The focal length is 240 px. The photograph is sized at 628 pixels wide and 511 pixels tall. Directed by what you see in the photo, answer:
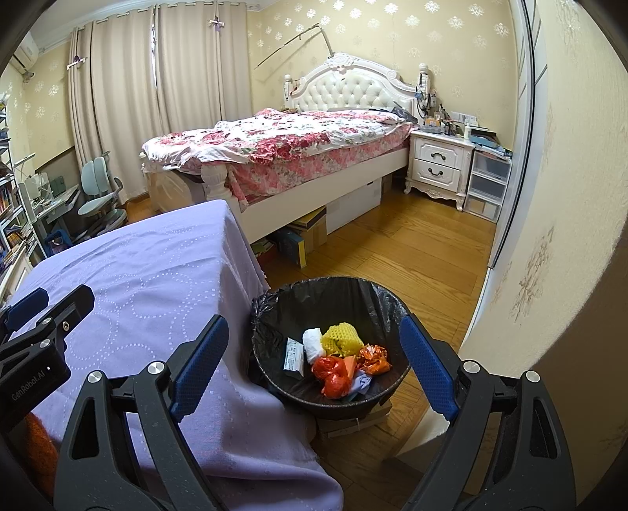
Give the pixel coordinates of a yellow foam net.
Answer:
(342,340)

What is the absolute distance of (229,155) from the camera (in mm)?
714

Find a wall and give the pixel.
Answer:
[550, 236]

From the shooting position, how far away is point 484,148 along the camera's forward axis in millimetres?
1319

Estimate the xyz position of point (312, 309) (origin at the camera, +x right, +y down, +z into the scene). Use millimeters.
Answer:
(-5, 107, 462)

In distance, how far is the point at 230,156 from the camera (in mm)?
715

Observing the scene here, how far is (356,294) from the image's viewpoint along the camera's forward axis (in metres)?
0.465

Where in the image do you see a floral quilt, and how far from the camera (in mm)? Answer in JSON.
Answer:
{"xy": [283, 146], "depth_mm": 901}

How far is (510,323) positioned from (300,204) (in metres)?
1.004

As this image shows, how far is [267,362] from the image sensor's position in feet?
1.127

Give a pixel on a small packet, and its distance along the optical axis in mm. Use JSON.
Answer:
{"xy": [294, 354], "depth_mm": 378}

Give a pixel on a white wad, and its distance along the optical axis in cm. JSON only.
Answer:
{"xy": [312, 342], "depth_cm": 42.1}

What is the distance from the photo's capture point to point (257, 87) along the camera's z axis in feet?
9.464

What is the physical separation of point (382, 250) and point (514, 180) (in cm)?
95.2

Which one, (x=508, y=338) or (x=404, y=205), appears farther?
(x=404, y=205)

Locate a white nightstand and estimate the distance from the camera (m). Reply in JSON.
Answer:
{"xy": [440, 165], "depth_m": 1.611}

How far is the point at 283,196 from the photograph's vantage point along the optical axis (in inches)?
40.67

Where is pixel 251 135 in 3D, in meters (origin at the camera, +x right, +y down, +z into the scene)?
(-0.299, -0.561, 1.023)

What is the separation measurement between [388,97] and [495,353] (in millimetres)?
2362

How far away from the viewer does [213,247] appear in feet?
1.162

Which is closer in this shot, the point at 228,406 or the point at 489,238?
the point at 228,406

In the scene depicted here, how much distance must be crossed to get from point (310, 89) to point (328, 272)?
94.55 inches

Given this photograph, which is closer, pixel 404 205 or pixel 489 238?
pixel 489 238
